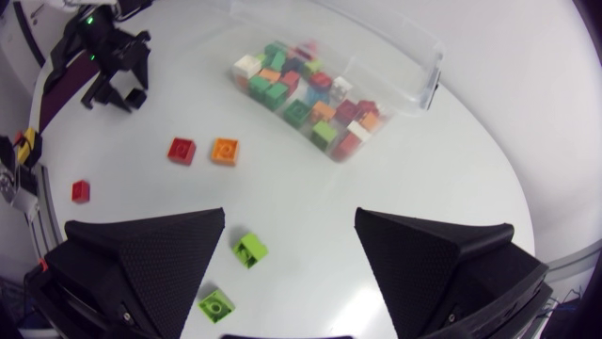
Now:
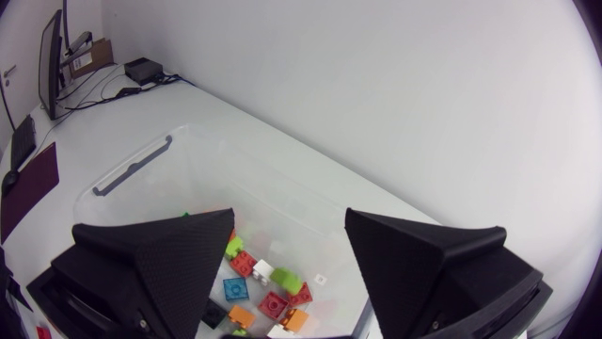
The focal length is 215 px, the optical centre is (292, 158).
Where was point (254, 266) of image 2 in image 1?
[334, 80]
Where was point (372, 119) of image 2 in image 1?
[418, 10]
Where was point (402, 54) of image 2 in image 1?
out of view
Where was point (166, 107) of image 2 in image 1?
out of view
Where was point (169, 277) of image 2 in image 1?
on the gripper
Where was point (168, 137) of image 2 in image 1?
out of view
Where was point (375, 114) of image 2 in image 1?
[420, 7]
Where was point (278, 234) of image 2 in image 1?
[358, 48]
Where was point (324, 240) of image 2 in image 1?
[394, 46]
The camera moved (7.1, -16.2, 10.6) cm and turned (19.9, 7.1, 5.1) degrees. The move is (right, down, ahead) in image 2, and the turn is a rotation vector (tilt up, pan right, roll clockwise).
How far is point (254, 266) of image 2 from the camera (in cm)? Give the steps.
In image 1: (334, 80)
Lens distortion: too large to triangulate
Estimated depth ≈ 27.2 cm
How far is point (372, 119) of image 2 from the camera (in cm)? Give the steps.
In image 1: (418, 10)
Lens distortion: too large to triangulate
Estimated depth ≈ 41.7 cm
